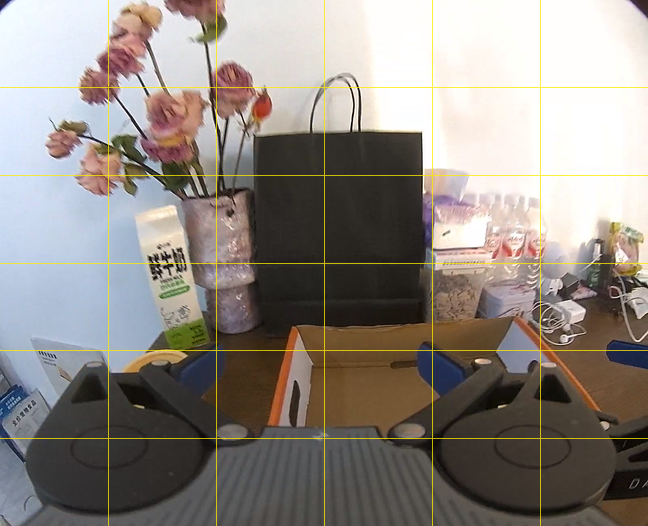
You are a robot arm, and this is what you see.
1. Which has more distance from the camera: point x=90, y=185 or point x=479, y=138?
point x=479, y=138
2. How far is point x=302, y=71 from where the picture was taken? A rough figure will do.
0.46 m
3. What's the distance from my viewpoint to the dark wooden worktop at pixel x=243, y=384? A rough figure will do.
0.39 m
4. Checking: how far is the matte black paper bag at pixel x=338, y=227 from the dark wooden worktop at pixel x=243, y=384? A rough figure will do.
0.27 m
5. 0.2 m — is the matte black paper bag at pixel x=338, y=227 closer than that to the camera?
no
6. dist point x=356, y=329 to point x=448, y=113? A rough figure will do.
0.43 m
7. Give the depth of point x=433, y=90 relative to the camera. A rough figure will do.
0.47 m
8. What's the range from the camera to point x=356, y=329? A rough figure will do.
0.40 m
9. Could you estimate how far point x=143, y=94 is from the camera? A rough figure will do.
0.46 m
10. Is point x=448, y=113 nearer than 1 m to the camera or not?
yes
